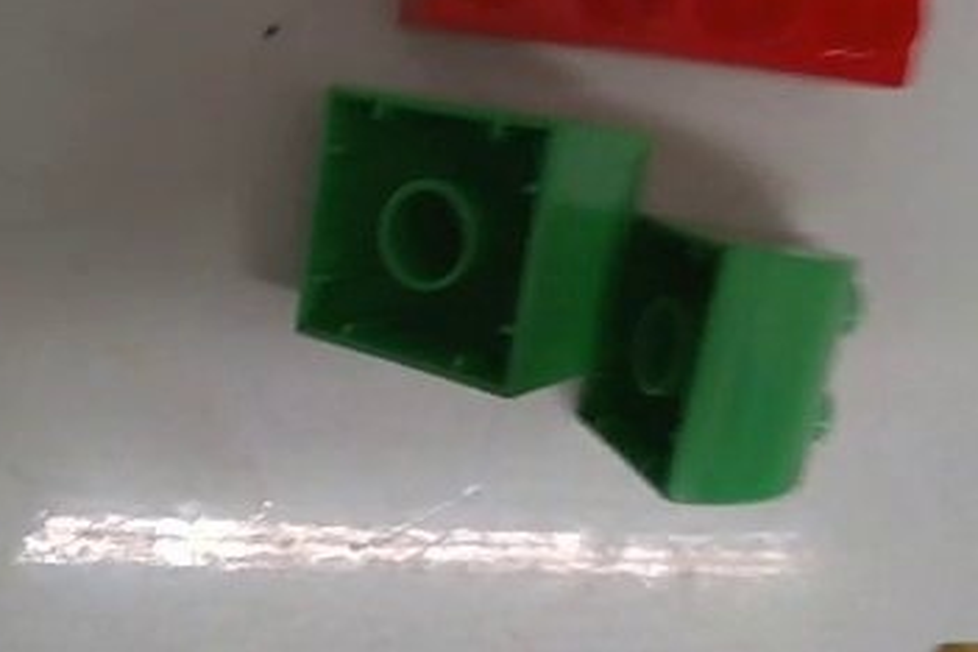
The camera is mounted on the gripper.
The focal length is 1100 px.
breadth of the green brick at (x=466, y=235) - 3.7 cm
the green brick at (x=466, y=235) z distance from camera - 13.2 cm
